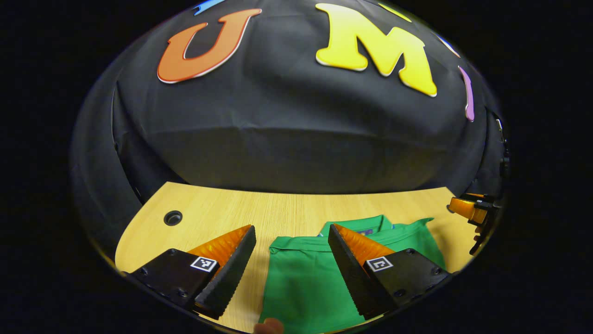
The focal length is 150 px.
Query: i need the depth for the worktop near (222, 216)
In m, please. Format: JSON
Result: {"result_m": 0.278}
Query: How far does the camera sit from the collar, in m? Format: JSON
Result: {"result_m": 0.267}
Query: Please report the distance between the lens and the spot at (317, 139). In m, please. Format: JSON
Result: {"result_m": 0.303}
Query: At which pixel can you see the shirt, and how far away, in m? Format: JSON
Result: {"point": [305, 283], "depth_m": 0.163}
Query: Compute the depth of the spot at (170, 167) in camera coordinates. In m, please. Format: JSON
Result: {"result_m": 0.325}
